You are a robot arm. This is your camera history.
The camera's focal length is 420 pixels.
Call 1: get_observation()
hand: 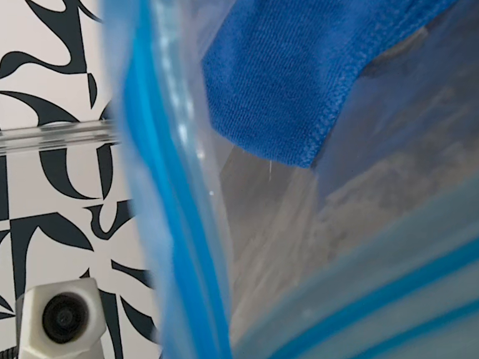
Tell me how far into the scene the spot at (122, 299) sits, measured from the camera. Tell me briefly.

Approximately 74.8 cm.

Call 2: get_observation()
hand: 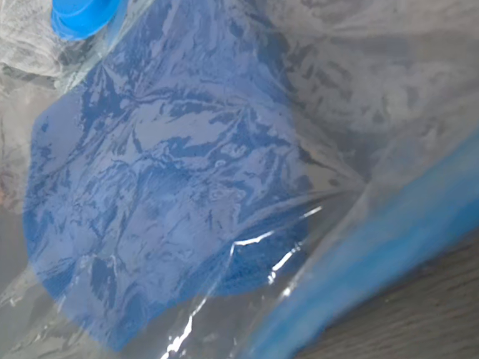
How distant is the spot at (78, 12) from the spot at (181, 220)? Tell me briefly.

Approximately 12.8 cm.

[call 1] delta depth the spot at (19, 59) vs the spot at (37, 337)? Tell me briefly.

About 48.8 cm.

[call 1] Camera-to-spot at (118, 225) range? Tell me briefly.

Roughly 79.8 cm.

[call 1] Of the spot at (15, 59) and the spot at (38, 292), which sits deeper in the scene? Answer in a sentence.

The spot at (15, 59) is further away.

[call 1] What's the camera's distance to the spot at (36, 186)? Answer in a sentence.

That's 78.2 cm.

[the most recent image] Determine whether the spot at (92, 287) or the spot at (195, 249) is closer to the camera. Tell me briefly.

The spot at (195, 249).

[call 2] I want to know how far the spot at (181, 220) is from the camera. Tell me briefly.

Approximately 17.4 cm.

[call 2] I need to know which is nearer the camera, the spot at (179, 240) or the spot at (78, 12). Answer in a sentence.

It's the spot at (179, 240).

